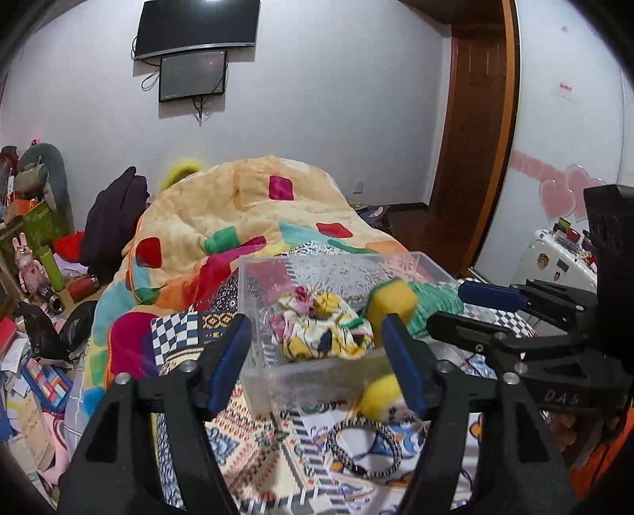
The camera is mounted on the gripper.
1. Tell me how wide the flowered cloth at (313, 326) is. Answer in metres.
0.076
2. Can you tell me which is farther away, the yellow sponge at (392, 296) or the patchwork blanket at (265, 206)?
patchwork blanket
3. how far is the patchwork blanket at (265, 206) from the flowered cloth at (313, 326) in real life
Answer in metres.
0.574
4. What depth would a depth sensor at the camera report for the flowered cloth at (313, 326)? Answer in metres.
0.175
